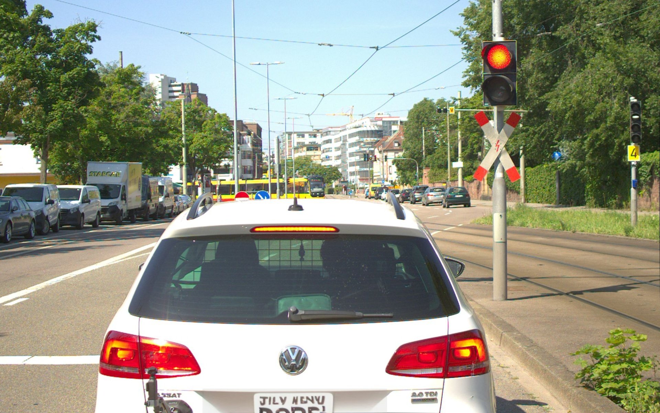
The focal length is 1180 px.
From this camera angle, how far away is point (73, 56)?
55.2m

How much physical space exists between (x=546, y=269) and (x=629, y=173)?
3696 centimetres

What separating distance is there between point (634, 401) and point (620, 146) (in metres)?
46.9

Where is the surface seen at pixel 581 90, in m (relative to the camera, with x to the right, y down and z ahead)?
(11.27, -4.93, 52.25)

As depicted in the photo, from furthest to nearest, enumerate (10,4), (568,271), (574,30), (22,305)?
(574,30), (10,4), (568,271), (22,305)

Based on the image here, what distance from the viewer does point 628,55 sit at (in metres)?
51.6

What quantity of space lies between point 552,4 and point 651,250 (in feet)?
109

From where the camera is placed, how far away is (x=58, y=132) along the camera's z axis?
55.1 metres

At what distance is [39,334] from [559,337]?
17.5 feet

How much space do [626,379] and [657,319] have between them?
14.2ft

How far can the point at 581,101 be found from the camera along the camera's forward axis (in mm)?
52004

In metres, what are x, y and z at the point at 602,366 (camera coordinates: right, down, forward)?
(1.85, 1.09, 7.94)

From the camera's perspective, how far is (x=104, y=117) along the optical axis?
2575 inches

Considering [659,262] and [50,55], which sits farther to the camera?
[50,55]

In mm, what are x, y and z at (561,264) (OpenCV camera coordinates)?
(4068, 1067, 20504)

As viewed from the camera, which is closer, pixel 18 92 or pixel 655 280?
pixel 655 280

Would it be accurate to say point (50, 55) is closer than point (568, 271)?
No

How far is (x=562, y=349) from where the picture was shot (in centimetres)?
983

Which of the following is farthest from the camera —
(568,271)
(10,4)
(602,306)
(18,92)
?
(18,92)

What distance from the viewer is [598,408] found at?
7.54m

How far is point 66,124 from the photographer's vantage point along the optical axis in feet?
176

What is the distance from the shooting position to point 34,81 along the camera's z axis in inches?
1834

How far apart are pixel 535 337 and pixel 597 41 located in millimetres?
46492
